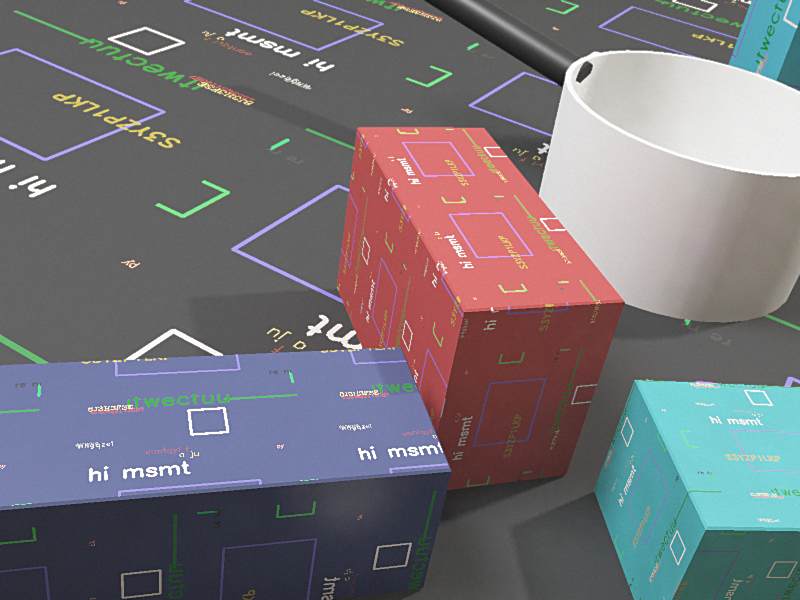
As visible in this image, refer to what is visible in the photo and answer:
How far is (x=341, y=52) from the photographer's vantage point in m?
0.799

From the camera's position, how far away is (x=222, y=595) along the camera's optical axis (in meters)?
0.328

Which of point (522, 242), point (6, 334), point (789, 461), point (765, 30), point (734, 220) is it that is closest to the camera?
point (789, 461)

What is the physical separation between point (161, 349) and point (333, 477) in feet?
0.556

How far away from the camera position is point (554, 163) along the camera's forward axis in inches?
22.03

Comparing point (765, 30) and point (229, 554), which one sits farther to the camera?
point (765, 30)

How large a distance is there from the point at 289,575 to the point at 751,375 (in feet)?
0.939

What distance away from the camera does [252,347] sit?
0.458 meters

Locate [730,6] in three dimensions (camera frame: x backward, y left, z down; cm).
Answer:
(-110.0, -38.4, -34.1)

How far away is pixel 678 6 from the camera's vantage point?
1068 mm

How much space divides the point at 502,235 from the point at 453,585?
0.460ft

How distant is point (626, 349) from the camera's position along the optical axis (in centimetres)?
50.2

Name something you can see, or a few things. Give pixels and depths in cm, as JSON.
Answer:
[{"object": "pot", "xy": [660, 197], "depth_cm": 49.9}]

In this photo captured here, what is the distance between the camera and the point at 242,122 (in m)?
0.661

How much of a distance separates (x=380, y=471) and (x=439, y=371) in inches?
2.60

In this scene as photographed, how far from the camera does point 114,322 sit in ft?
1.505

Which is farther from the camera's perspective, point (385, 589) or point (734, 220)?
point (734, 220)

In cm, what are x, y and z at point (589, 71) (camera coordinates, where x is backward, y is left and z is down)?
(-59.3, -11.9, -14.3)
